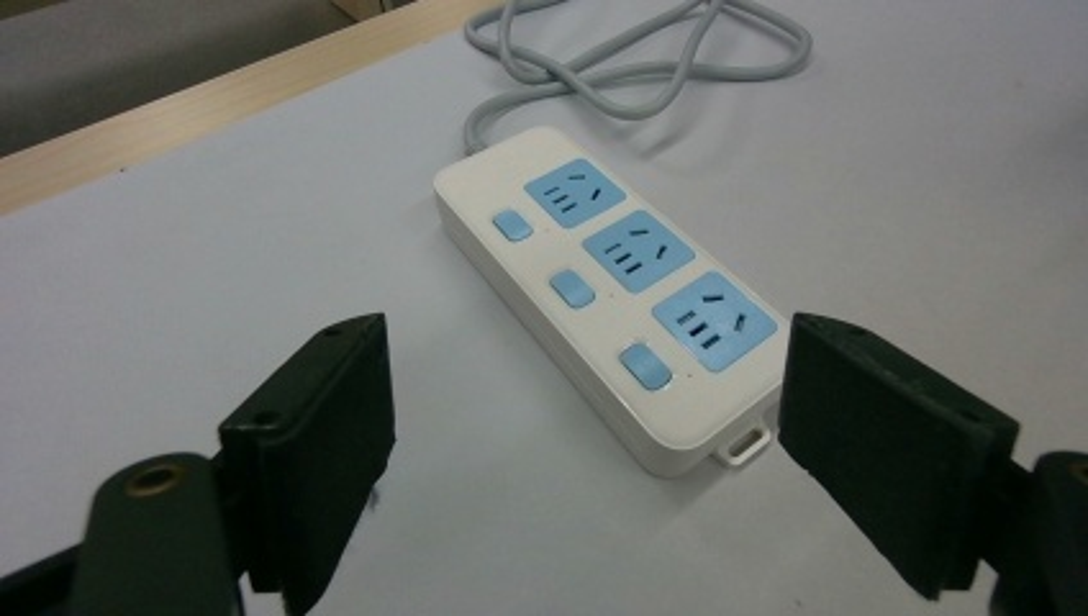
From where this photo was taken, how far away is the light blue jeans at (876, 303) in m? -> I'd need a view that shows the light blue jeans, and this one doesn't.
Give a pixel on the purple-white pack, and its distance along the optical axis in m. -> I can't see the purple-white pack here.
